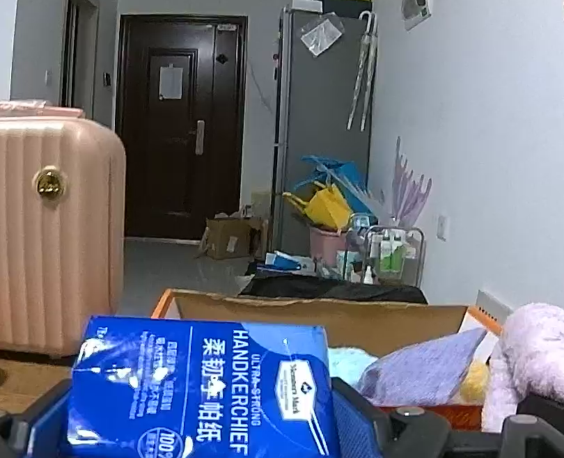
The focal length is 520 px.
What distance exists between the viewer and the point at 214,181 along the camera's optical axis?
4.76 metres

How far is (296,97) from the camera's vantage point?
297.5 centimetres

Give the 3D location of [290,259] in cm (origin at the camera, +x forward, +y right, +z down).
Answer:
(295.3, 4.6, 17.4)

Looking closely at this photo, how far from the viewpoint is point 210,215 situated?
4820mm

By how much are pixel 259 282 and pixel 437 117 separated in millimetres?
1148

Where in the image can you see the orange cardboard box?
[317,314]

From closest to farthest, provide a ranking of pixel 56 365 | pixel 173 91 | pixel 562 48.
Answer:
pixel 56 365
pixel 562 48
pixel 173 91

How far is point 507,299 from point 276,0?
391.8 centimetres

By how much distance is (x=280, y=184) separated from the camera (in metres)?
3.05

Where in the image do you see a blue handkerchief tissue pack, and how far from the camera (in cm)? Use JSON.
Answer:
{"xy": [200, 401], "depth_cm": 12.6}

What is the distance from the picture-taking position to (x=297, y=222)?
306.6cm

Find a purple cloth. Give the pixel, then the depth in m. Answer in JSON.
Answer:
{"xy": [422, 366], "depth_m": 0.330}

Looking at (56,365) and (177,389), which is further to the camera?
(56,365)

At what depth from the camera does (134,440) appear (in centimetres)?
11.4

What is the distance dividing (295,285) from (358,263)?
0.96 m

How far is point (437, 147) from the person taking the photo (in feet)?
6.50

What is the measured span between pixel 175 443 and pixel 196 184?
15.478ft

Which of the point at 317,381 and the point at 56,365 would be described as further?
the point at 56,365

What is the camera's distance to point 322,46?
2.93 meters

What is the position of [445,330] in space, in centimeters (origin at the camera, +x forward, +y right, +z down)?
(54.3, 18.0, 10.8)
